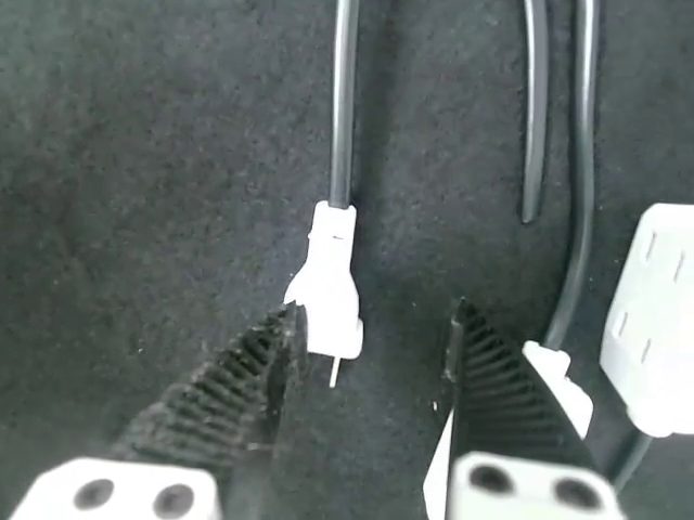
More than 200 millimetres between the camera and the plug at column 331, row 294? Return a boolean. false
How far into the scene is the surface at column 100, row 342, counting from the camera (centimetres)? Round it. 14 centimetres
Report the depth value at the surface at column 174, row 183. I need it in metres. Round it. 0.13 metres
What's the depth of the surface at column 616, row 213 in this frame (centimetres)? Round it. 12 centimetres
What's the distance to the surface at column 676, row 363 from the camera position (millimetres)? 109 millimetres
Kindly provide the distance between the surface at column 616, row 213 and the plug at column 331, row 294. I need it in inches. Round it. 3 inches
